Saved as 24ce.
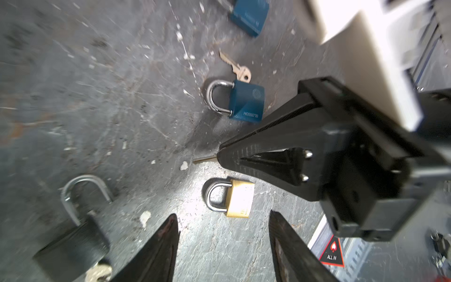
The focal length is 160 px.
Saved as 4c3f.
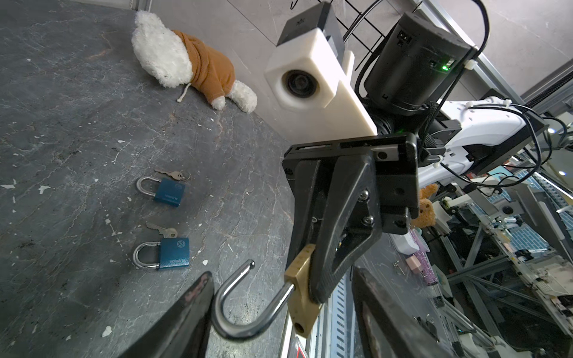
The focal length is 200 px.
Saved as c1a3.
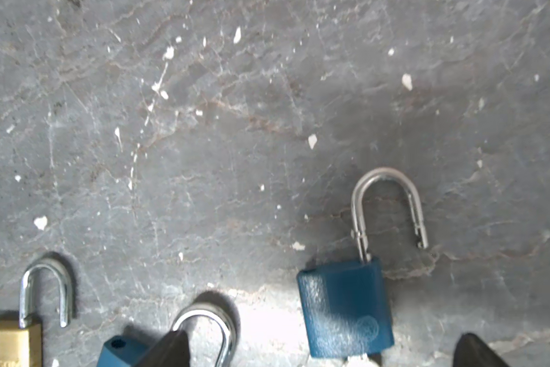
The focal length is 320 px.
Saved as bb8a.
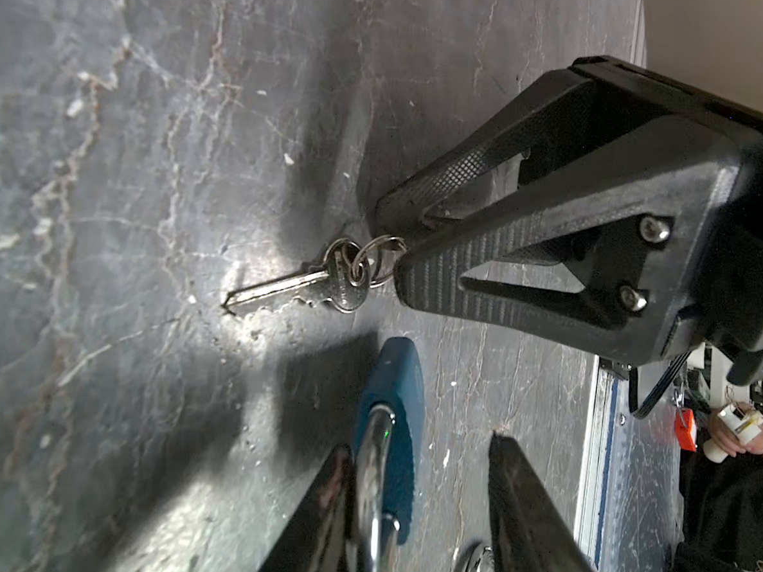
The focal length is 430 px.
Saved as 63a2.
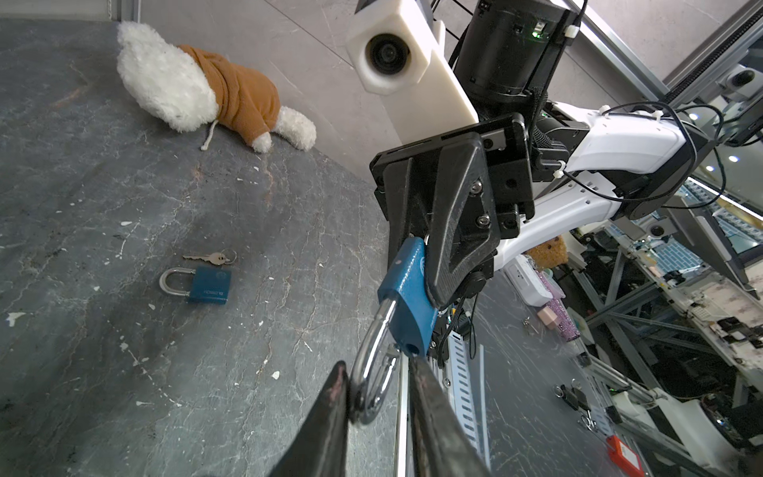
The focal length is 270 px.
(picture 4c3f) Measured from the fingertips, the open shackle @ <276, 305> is 10 mm away.
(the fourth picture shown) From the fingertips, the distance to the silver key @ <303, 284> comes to 51 mm.
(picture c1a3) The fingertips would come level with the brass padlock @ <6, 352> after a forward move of 48 mm.
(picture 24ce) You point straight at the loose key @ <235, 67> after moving 13 mm right and 71 mm up.
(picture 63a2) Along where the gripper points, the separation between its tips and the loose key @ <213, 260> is 208 mm.
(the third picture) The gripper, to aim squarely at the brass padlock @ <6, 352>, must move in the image down.
